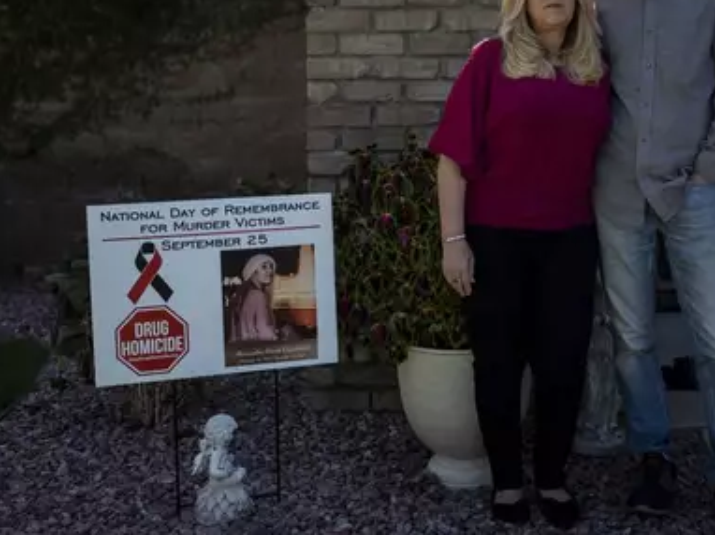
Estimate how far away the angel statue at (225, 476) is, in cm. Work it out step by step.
Endpoints: (209, 418), (227, 523)
Physical size ≈ 31.0 cm
Size in the image = √((227 - 209)² + (523 - 418)²) = 107 px
Focal length ≈ 1310 px
Depth = focal length · physical size / size in the image = 1310 · 31.0 / 107 = 379.5 cm
